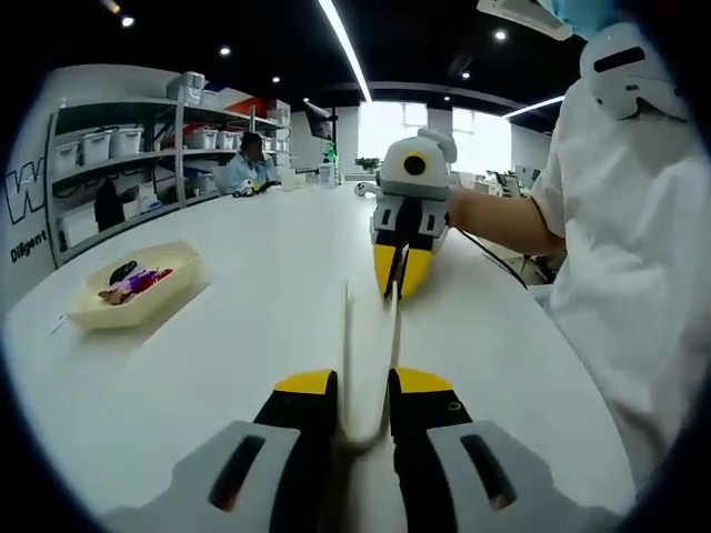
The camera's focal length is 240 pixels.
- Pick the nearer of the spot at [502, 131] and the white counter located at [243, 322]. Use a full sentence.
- Of the spot at [502, 131] and the white counter located at [243, 322], the shallower in depth is the white counter located at [243, 322].
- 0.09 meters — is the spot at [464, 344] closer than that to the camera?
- No.
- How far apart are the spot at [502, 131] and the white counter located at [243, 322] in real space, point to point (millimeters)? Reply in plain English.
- Straight-line distance, the spot at [502, 131] to the white counter located at [243, 322]: 6791 millimeters.
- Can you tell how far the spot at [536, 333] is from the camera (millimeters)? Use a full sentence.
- The estimated depth of the spot at [536, 333] from the camera is 154 millimeters.
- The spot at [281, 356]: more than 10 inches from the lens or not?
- No.
